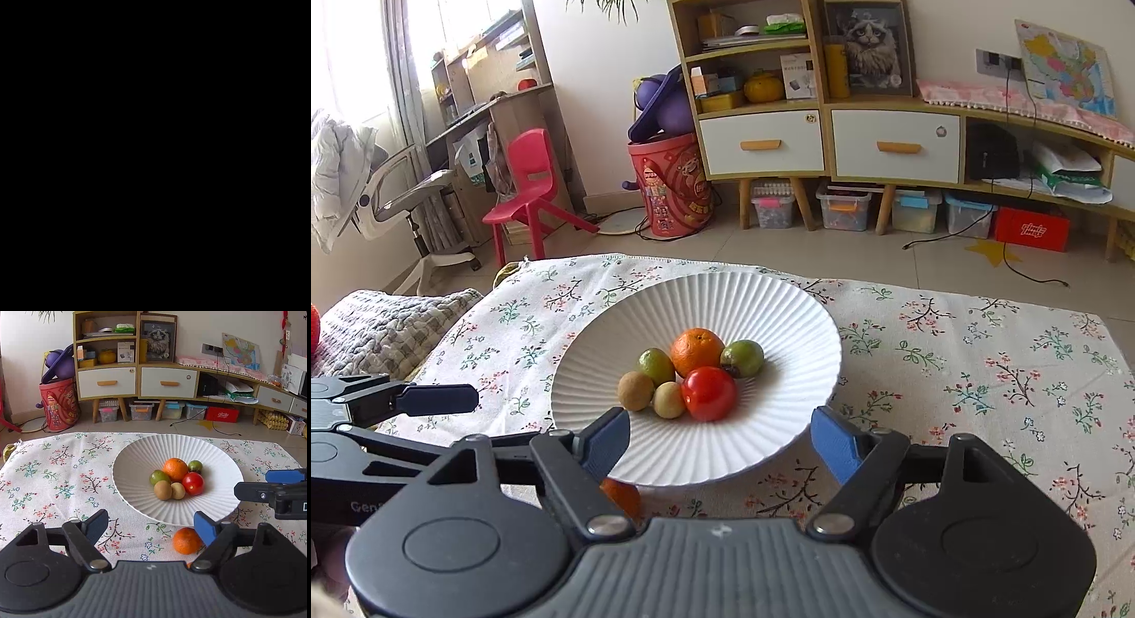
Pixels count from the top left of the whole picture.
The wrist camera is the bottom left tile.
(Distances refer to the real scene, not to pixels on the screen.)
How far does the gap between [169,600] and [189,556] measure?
0.184 metres

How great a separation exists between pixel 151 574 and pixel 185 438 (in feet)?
1.059

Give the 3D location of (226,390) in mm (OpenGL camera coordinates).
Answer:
(570, 585, -1211)

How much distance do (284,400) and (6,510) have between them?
6.151 ft

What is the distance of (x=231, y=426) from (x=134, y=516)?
129.4 centimetres

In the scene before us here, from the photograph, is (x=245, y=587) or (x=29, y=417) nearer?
(x=245, y=587)

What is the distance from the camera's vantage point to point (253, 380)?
42.75 inches

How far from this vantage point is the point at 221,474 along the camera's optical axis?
0.964ft

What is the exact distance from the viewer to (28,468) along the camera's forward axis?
0.295 m

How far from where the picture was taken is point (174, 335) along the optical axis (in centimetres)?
104.6

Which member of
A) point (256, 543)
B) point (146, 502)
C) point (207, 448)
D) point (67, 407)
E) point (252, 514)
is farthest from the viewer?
point (67, 407)

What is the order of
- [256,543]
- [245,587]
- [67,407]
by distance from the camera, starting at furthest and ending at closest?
[67,407] → [256,543] → [245,587]

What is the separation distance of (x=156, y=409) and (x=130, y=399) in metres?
0.209

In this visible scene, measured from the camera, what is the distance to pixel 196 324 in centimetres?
100.9

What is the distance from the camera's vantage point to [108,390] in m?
1.033

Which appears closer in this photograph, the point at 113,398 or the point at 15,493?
the point at 15,493

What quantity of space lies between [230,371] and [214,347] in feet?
0.904

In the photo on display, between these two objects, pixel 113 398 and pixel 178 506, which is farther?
pixel 113 398

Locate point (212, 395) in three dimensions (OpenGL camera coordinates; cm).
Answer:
(43.2, 51.3, -117.5)

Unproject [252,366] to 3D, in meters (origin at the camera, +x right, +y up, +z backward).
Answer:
(0.867, 0.876, -1.195)

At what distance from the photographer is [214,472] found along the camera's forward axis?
0.304 m

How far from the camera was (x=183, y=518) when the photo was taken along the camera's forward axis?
0.700ft

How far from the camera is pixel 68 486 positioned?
0.279m
